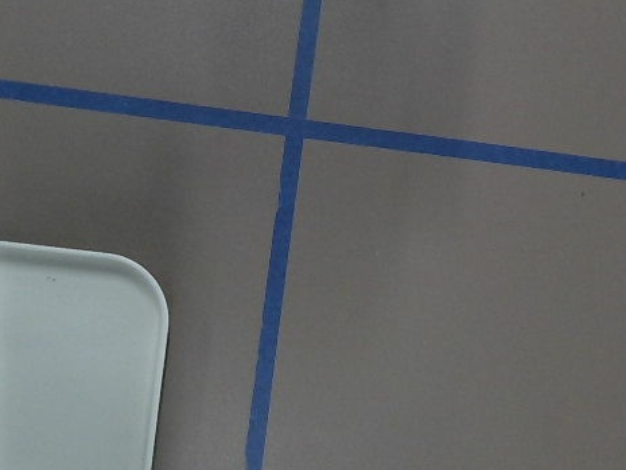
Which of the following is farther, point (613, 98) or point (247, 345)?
point (613, 98)

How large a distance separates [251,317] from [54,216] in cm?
11.9

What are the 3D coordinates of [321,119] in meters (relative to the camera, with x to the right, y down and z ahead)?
(0.004, -0.063, 0.341)

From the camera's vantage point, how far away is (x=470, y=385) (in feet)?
1.142

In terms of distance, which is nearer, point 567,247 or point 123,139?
point 123,139

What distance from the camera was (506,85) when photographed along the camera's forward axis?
1.153 feet

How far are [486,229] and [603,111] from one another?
0.093 meters

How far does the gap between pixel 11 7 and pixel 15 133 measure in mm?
67

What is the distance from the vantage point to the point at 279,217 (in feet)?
1.109

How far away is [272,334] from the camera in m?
0.337

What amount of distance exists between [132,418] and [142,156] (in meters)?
0.141

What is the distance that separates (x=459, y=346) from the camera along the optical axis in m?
0.347

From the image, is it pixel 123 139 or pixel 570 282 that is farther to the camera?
pixel 570 282

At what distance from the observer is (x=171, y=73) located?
1.090ft

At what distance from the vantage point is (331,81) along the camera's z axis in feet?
1.120

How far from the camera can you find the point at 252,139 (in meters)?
0.337

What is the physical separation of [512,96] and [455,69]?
35 mm

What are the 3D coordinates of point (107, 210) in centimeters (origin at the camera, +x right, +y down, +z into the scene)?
(-11.1, -1.3, 32.8)

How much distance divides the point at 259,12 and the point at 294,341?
0.179 meters

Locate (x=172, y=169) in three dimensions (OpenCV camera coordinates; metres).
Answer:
(-0.076, -0.036, 0.332)

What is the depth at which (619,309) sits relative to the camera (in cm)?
35.7
